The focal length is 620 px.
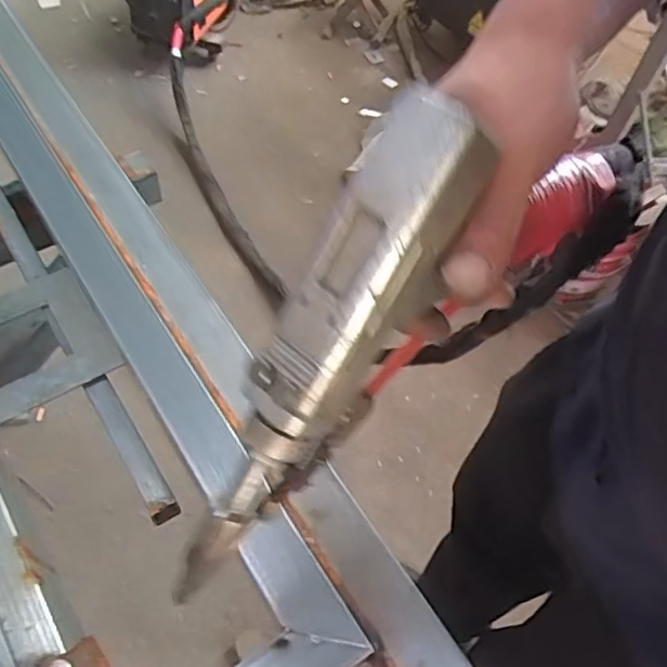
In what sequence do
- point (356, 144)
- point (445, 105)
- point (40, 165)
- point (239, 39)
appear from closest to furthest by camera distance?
point (445, 105) → point (40, 165) → point (356, 144) → point (239, 39)

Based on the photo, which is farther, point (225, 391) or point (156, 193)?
point (156, 193)

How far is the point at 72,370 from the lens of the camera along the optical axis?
49.4cm

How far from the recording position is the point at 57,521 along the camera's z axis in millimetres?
1233

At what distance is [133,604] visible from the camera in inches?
47.20

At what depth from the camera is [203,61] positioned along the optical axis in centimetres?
208.8

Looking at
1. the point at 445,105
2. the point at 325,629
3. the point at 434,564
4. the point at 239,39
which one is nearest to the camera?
the point at 445,105

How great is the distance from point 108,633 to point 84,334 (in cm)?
88.4

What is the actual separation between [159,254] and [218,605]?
3.055 feet

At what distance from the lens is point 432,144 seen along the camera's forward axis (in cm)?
21.6

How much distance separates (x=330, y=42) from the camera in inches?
92.14

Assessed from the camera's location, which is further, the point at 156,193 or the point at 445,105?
the point at 156,193

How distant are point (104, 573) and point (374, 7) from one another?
2.14 m

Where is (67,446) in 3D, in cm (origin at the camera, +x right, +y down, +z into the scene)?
(-53.9, 22.9, 126.4)

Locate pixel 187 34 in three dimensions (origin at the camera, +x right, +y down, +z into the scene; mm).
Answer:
(-454, -934, 1958)

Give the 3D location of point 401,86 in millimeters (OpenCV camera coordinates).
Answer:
(243, -891, 2257)

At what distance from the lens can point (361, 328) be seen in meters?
0.23

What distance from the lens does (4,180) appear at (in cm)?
65.2

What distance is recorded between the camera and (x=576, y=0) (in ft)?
0.91

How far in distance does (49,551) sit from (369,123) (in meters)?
1.55

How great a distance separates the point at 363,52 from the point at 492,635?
6.478ft

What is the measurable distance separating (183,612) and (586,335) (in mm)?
1012

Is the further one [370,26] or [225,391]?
[370,26]
